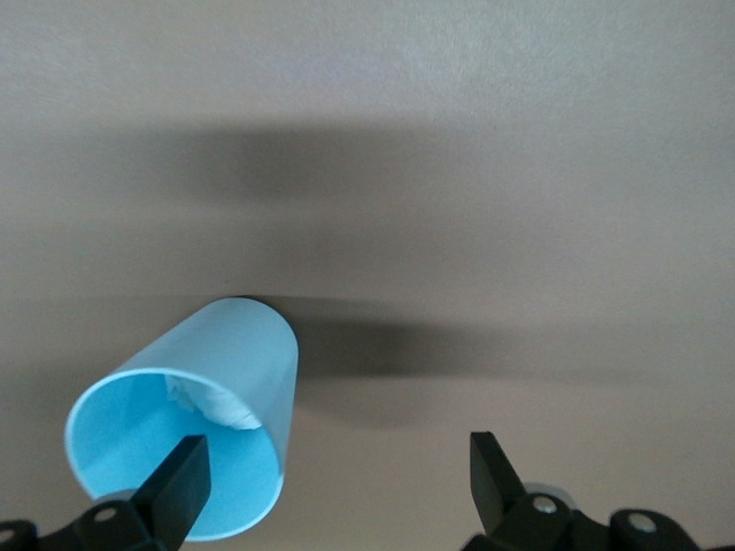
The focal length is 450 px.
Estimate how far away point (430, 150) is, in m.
0.193
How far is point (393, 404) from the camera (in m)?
0.242
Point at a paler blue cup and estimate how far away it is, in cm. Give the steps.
Position in the image: (223, 367)
Edges: (144, 348), (264, 516)
Span in pixels = √((264 − 144)² + (516 − 348)²) = 206 px
Actual span ≈ 7.9 cm
Depth = focal length × actual span ÷ span in pixels = 450 × 7.9 ÷ 206 = 17.3 cm
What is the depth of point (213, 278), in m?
0.219
